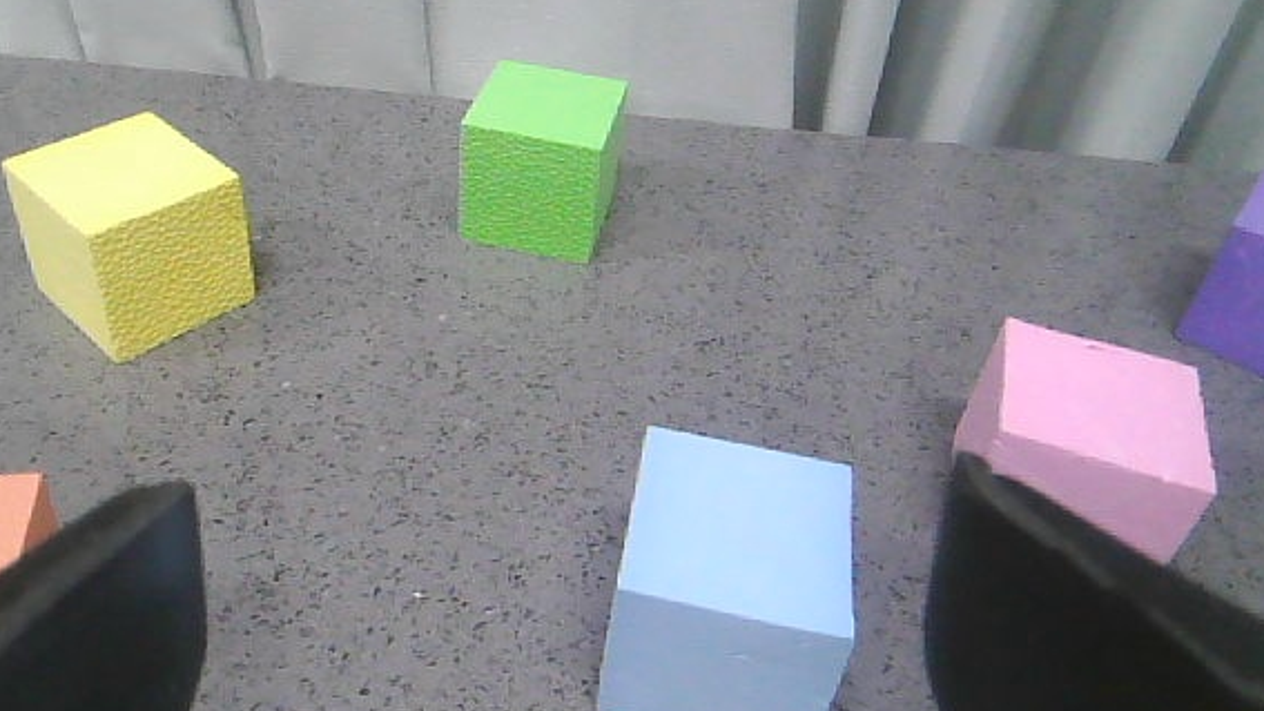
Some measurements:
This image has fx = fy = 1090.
In the camera image, which way does the gripper travel when it goes straight from the yellow cube @ (130, 212) over to the large purple cube @ (1229, 322): right or left?
Options: left | right
right
Which way, leftward or rightward in the camera's view, must the pink cube @ (1086, 422) be slid to knock into the blue block @ (730, 625)?
Options: rightward | leftward
leftward
If you number the objects in this photo along a horizontal line so that the blue block @ (730, 625) gets a larger number than the pink cube @ (1086, 422), do you start counting from the left or right?
Options: right | left
right
Dragging a cursor across the photo from the left edge to the right edge, which would it pass first, the large purple cube @ (1229, 322) or the yellow cube @ (130, 212)?
Options: the large purple cube | the yellow cube
the yellow cube
If the items were numbered upward starting from the bottom of the picture, which of the yellow cube @ (130, 212) or the blue block @ (730, 625) gets the larger number?
Options: the yellow cube | the blue block
the yellow cube
Pulled directly away from the camera, would the large purple cube @ (1229, 322) lead the way ahead of the blue block @ (730, 625)?
Options: no | yes
yes
